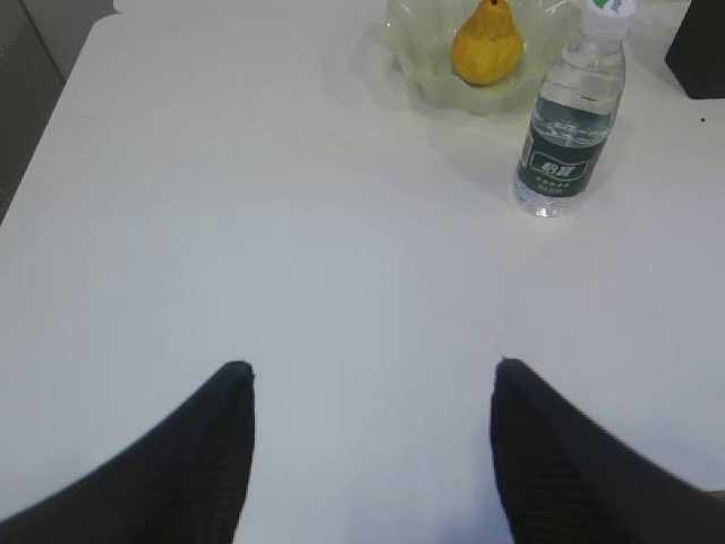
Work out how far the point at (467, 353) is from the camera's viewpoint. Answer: The depth is 40.7 cm.
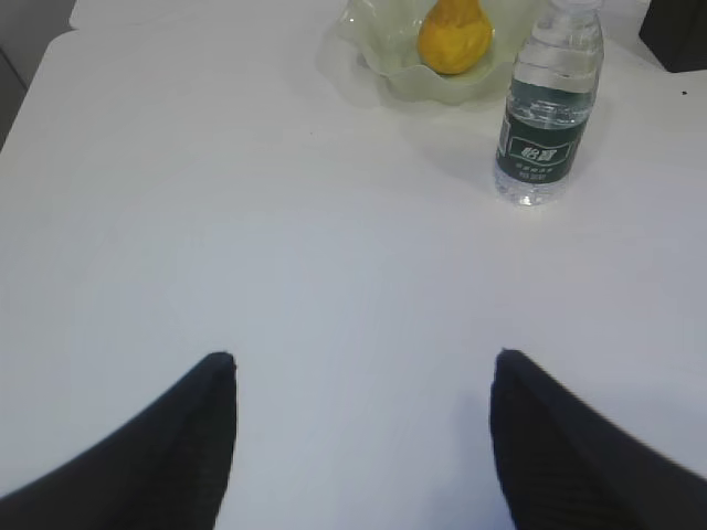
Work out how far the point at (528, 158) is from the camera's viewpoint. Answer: The depth is 40.6 cm.
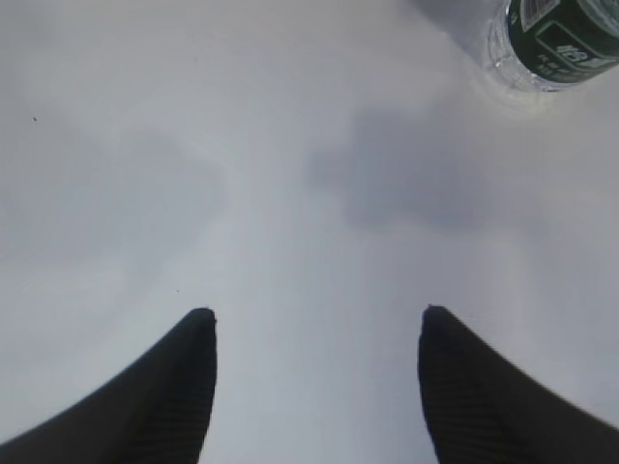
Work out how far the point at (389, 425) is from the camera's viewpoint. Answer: The depth is 26.0 cm.
